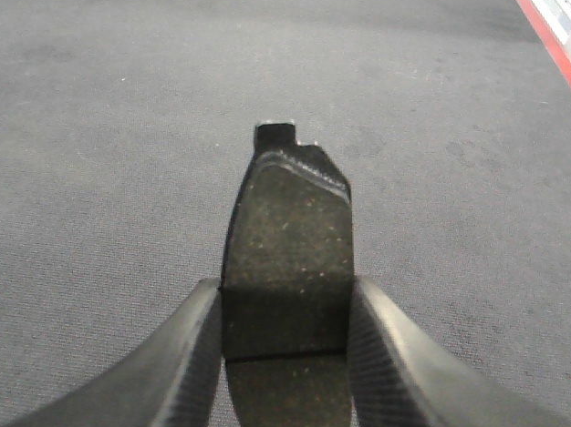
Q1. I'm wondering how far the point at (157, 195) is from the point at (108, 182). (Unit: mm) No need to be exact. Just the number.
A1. 53

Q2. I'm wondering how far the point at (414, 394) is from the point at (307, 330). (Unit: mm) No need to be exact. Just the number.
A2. 53

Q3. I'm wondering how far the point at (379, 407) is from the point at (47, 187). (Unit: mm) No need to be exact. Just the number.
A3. 437

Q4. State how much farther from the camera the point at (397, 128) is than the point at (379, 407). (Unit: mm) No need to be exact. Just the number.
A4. 453

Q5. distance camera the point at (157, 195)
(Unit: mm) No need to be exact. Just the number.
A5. 442

